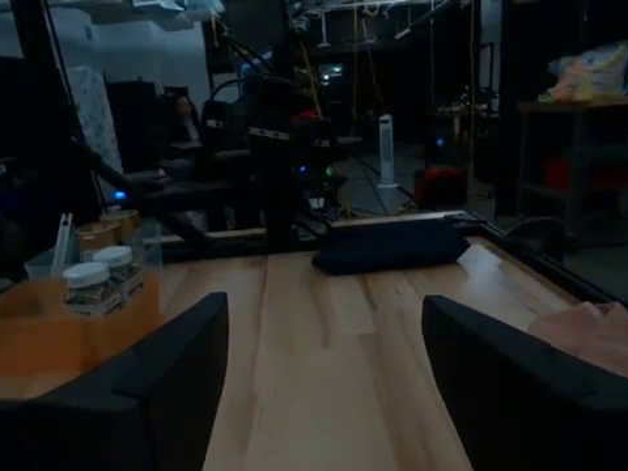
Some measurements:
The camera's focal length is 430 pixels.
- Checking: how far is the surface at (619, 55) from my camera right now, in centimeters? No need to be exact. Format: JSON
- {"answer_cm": 268}
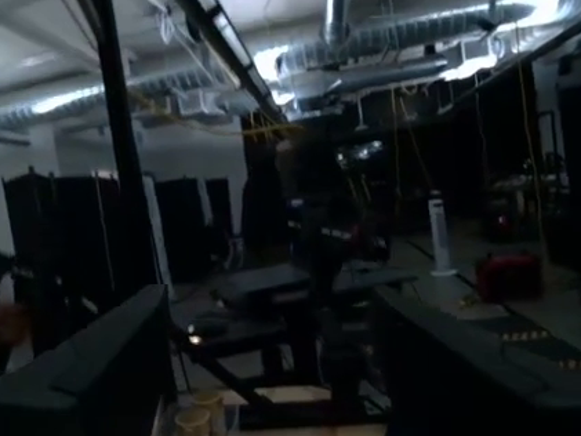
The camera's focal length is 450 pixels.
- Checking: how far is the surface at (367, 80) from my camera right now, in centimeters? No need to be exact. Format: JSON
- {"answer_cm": 531}
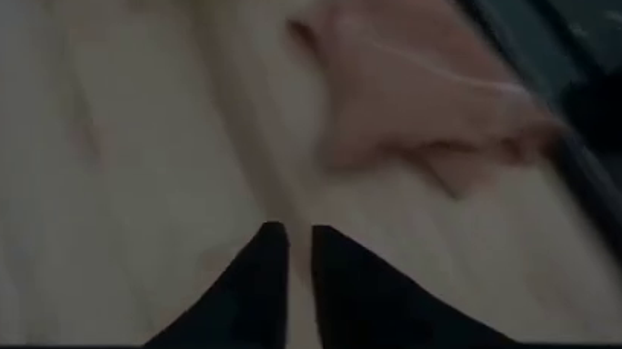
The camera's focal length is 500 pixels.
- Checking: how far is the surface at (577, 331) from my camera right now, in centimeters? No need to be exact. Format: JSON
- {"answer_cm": 44}
